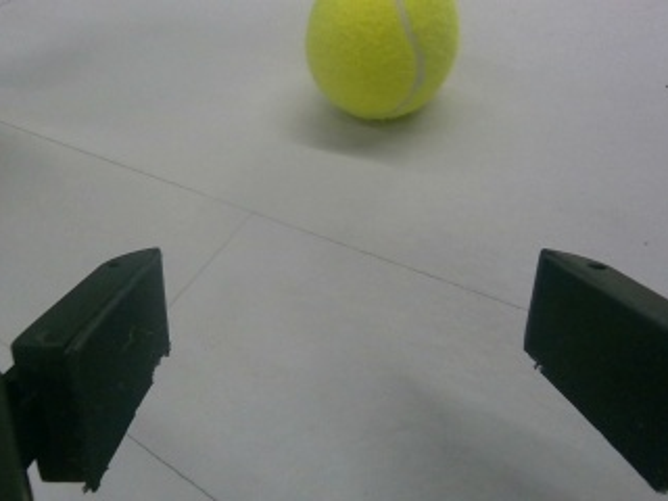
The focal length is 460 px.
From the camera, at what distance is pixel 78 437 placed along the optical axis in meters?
0.064

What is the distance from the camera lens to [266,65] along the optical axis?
0.269m

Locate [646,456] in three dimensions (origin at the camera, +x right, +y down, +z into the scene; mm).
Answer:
(46, 30, 69)

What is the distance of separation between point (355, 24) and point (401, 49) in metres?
0.020

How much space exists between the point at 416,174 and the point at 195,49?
18.8cm

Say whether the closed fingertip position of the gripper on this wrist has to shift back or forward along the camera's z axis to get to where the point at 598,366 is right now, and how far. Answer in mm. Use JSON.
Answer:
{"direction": "back", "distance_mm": 34}

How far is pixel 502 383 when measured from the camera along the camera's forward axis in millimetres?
134

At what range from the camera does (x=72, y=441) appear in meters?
0.064

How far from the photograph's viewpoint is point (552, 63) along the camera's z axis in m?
0.245

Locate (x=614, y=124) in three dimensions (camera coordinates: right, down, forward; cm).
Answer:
(12.3, -5.6, 20.7)

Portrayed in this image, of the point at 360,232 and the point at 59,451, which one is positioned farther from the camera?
the point at 360,232

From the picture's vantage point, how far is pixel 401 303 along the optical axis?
6.06 inches

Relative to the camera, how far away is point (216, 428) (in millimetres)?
130

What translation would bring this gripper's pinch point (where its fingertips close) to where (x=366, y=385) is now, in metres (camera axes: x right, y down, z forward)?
(0.008, 0.034, 0.023)

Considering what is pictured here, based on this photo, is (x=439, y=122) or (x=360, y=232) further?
(x=439, y=122)

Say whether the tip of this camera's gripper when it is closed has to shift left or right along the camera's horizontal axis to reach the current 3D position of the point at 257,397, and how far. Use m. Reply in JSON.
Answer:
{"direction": "left", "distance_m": 0.024}

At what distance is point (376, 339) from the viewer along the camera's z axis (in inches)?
5.73

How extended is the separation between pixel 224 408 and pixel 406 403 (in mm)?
53

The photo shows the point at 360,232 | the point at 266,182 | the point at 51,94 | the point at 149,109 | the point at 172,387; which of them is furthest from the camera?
the point at 51,94

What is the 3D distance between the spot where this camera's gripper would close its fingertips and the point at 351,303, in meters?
0.044

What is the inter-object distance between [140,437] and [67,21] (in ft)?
1.152

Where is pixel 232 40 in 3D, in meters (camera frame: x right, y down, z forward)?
(-0.067, -0.139, 0.295)

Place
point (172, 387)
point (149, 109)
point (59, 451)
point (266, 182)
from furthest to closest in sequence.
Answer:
point (149, 109) > point (266, 182) > point (172, 387) > point (59, 451)

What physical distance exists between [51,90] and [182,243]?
0.176 m

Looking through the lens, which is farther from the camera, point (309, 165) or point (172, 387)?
point (309, 165)

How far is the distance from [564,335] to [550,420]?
53 mm

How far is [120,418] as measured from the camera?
0.074 metres
